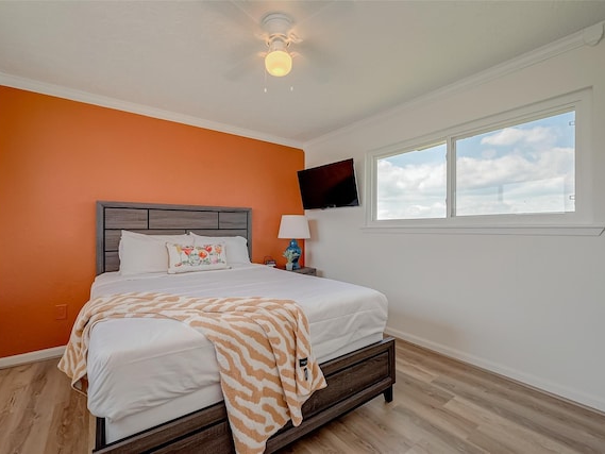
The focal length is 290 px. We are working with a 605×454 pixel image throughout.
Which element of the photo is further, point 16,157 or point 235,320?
point 16,157

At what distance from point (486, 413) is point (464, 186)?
1789mm

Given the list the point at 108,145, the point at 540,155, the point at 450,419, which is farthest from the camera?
the point at 108,145

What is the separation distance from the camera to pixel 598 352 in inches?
76.2

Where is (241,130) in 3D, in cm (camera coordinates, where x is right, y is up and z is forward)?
(-79, 125, 372)

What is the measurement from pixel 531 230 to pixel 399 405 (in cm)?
160

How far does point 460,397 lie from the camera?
2044 mm

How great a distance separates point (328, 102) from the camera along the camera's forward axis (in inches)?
117

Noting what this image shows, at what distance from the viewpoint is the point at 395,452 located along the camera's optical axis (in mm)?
1540

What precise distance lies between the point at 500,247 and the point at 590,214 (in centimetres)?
57

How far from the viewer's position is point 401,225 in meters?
3.10

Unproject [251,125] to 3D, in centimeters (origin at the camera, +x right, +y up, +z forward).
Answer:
(-65, 127, 363)

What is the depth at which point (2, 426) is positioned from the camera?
5.36 ft

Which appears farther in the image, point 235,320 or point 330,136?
point 330,136

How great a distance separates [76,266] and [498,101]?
13.0ft

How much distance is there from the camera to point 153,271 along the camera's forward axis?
103 inches

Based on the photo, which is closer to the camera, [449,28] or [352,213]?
[449,28]

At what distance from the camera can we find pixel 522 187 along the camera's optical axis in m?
2.32

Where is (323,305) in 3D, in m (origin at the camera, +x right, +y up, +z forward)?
(0.12, -0.46, 1.70)

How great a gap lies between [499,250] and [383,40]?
1.83 m

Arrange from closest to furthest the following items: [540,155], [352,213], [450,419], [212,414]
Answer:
1. [212,414]
2. [450,419]
3. [540,155]
4. [352,213]

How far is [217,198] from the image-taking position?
355 centimetres

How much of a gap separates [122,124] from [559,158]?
3828mm
